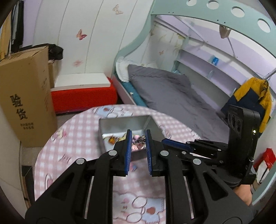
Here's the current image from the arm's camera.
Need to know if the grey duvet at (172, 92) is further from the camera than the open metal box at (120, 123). yep
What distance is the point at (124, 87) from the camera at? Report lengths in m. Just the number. 1.140
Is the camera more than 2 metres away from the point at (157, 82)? nope
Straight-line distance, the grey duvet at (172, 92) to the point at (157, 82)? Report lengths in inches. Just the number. 9.0
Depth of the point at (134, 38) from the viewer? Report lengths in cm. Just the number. 119.2
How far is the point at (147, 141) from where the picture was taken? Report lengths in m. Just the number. 0.097
